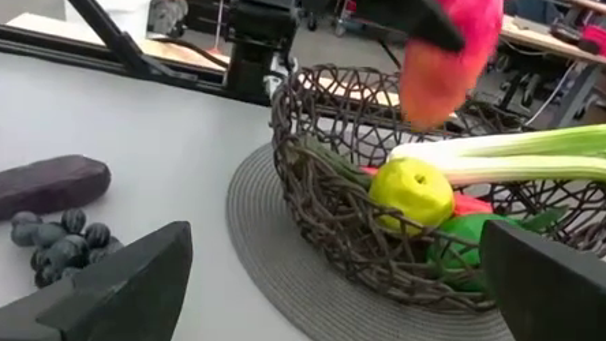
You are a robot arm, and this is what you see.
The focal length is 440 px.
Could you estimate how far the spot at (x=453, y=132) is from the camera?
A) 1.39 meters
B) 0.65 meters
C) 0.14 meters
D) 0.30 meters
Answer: B
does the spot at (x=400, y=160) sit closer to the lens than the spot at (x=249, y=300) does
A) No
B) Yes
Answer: A
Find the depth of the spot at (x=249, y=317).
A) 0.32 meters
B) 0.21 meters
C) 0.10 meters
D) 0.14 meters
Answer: A
